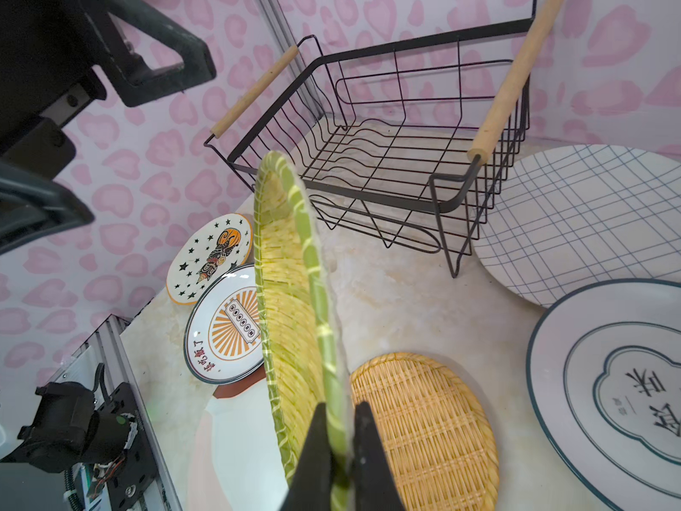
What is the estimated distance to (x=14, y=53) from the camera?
13.1 centimetres

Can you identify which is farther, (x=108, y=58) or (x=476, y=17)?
(x=476, y=17)

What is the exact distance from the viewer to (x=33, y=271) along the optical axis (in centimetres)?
56.0

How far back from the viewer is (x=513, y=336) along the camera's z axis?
33.0 cm

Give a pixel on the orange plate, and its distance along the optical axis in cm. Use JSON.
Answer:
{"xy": [423, 434], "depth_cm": 30.3}

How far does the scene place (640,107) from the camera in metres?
0.38

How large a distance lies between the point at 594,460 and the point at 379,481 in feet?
1.03

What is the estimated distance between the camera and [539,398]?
275 millimetres

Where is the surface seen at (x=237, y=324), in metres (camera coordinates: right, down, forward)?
(-0.176, 0.111, 0.491)

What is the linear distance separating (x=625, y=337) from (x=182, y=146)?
31.94 inches

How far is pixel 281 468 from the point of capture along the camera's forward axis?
347 millimetres

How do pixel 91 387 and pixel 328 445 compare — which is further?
pixel 91 387

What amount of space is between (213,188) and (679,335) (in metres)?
0.83

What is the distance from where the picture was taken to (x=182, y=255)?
663 millimetres

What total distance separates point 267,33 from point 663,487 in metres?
0.94

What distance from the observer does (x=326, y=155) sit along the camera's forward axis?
26.95 inches

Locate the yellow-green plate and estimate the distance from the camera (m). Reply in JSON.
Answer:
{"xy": [287, 309], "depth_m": 0.173}

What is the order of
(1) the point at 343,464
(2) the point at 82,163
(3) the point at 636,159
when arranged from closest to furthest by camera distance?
(1) the point at 343,464, (3) the point at 636,159, (2) the point at 82,163

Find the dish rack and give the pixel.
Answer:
(350, 187)

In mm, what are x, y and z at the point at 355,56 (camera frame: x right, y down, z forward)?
(30, -366, 564)
